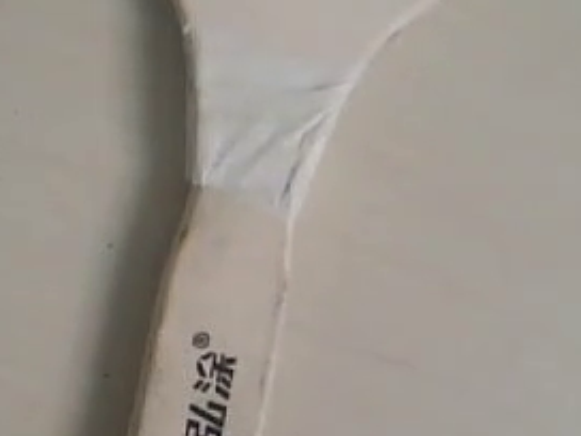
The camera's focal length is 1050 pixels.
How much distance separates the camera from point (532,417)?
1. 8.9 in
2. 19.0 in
1. 8.9 in
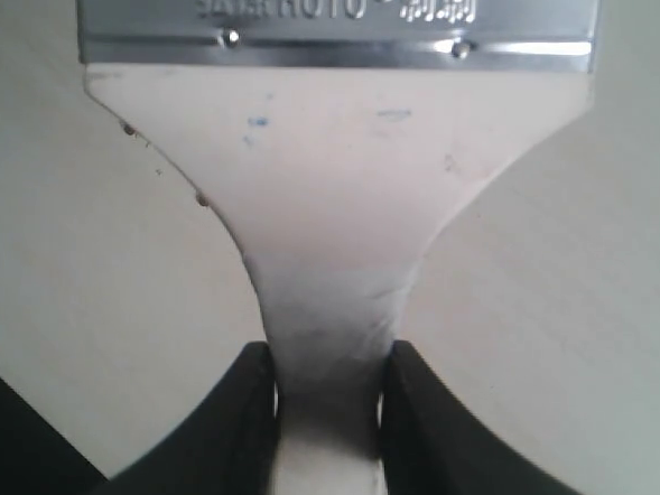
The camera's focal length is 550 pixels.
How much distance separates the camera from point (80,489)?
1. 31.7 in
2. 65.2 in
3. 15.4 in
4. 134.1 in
3. 15.4 in
